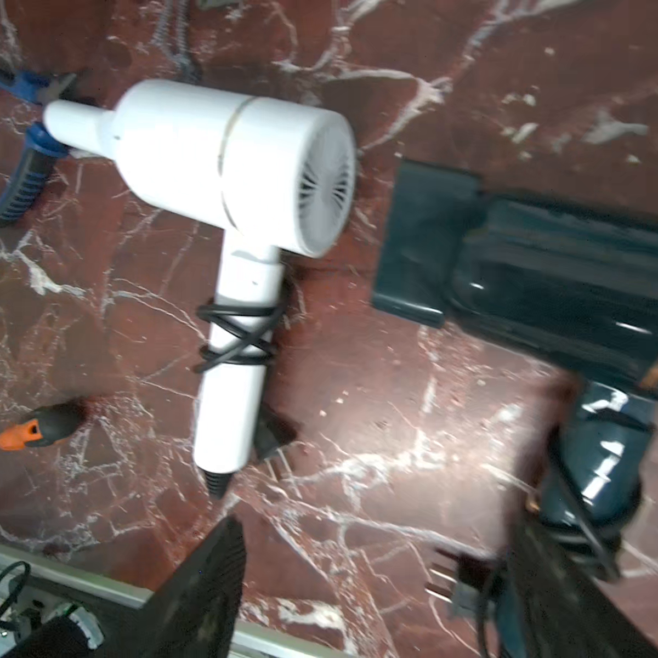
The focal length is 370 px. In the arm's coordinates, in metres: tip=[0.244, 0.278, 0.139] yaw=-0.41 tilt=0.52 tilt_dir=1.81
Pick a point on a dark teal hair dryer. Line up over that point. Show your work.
Dark teal hair dryer: pixel (627, 296)
Spot straight below the gripper: (447, 404)
Error right in the picture ~ 0.070 m
Error up in the picture ~ 0.058 m
Picture right, in the arm's axes = (cos(yaw), sin(yaw)) = (cos(-0.41), sin(-0.41)) = (0.917, -0.399)
Picture up, in the arm's axes = (-sin(yaw), cos(yaw)) = (0.399, 0.917)
Move = error right * picture right + error up * picture up = 0.070 * (0.917, -0.399) + 0.058 * (0.399, 0.917) = (0.087, 0.025) m
New position = tip + move = (0.244, 0.278) + (0.087, 0.025) = (0.331, 0.303) m
Distance to move = sqrt(0.087**2 + 0.025**2) = 0.091 m
Lined up before the move (within 0.02 m)? 0.091 >= 0.02, so no
